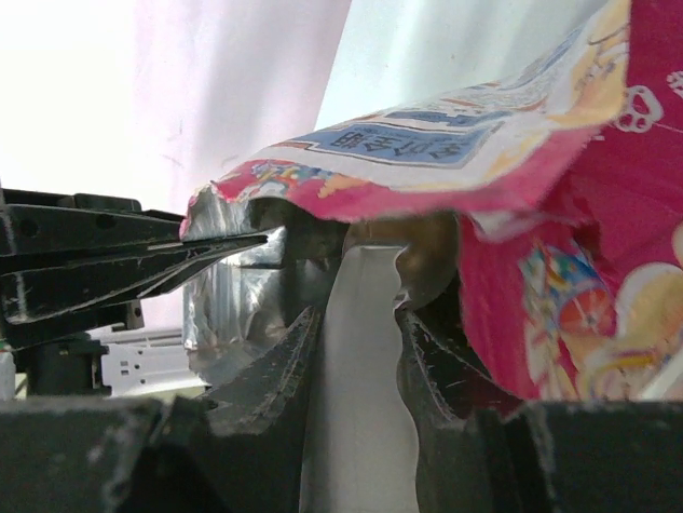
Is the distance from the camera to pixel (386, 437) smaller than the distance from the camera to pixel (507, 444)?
no
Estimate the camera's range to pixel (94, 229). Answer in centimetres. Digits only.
22.7
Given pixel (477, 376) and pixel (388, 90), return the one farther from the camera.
pixel (388, 90)
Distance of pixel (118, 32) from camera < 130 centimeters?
yes
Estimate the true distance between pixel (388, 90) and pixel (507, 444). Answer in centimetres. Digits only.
63.0
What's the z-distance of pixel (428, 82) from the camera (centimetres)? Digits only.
55.3
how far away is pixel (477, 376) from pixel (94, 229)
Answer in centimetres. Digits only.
20.5
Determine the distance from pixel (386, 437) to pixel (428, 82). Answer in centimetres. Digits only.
52.4
